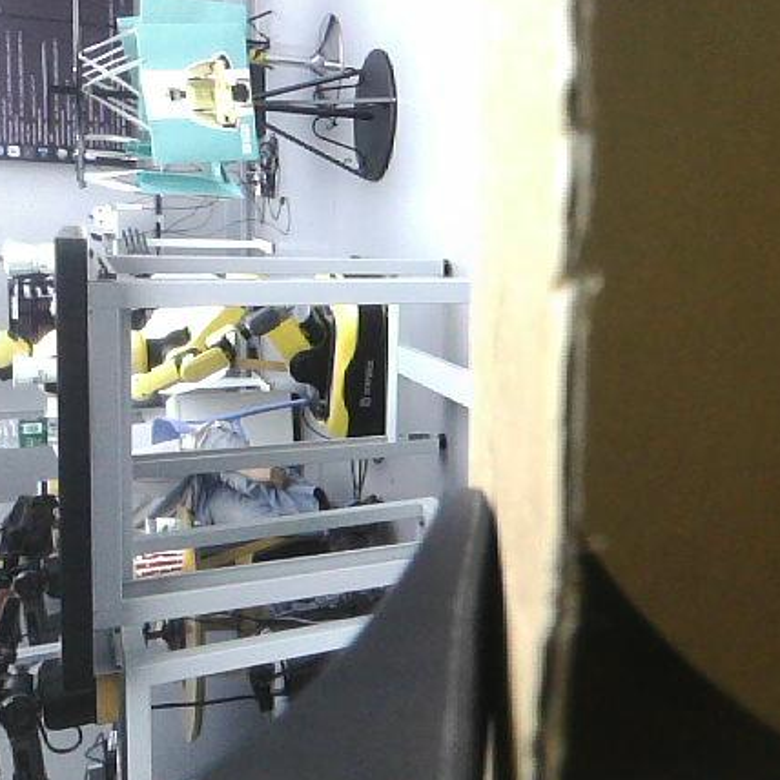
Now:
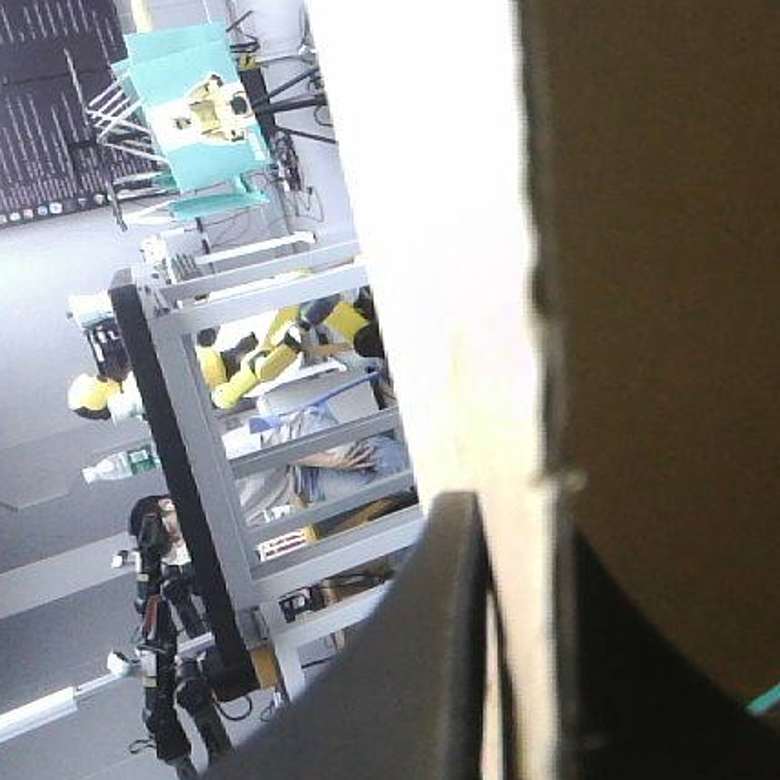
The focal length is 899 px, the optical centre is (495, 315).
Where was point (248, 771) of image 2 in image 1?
on the gripper
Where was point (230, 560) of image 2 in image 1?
[104, 566]
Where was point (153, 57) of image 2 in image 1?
[165, 21]
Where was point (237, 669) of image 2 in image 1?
[77, 696]
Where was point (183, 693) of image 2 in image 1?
[7, 709]
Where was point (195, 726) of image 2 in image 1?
[11, 750]
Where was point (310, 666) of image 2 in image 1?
[160, 708]
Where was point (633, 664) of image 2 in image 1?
on the gripper
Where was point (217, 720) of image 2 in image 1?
[38, 749]
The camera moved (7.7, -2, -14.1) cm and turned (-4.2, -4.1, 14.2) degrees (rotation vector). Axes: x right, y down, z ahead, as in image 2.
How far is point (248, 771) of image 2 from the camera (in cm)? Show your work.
Same point in image 1: it moves with the camera, so can't triangulate
Depth ≈ 6.0 cm
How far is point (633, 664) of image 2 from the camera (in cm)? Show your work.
Same point in image 1: it moves with the camera, so can't triangulate
Depth ≈ 7.6 cm
